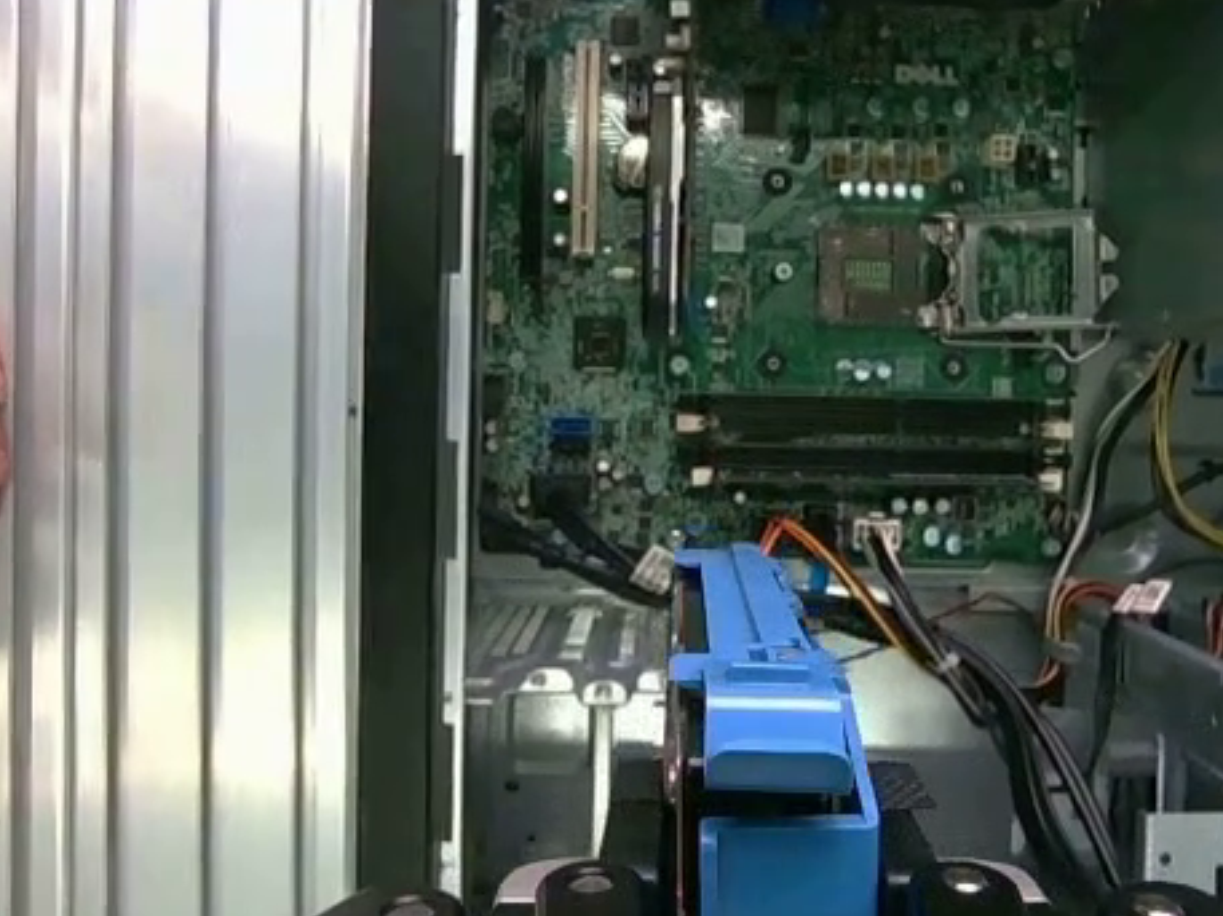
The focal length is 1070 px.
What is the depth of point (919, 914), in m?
0.107
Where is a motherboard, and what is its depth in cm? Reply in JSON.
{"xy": [793, 271], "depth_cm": 43.9}
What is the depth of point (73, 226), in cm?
44.7
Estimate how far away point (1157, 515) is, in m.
0.448
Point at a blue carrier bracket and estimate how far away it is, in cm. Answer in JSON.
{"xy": [788, 826], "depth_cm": 12.5}
